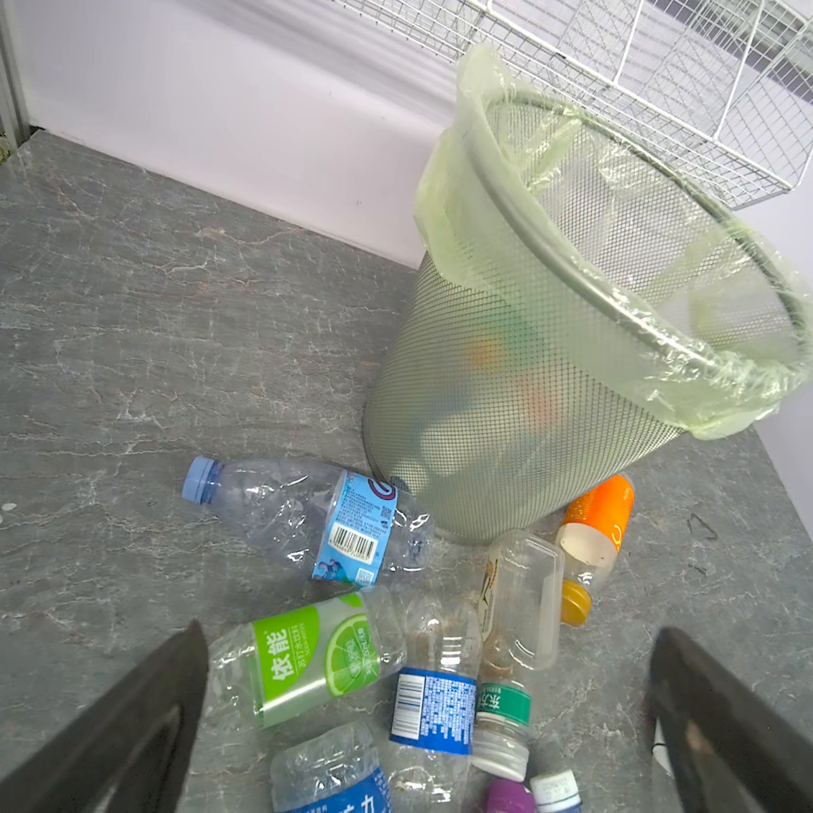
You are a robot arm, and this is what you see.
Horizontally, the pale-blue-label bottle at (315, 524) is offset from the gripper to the left.
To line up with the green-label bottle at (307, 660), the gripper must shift left.
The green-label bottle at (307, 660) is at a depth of 287 mm.
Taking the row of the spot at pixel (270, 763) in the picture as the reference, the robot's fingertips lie above it.
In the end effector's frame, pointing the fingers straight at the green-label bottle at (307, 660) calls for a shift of 67 mm left and 178 mm down.
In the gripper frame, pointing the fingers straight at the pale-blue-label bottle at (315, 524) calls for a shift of 74 mm left and 147 mm down.
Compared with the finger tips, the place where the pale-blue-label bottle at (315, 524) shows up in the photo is higher.
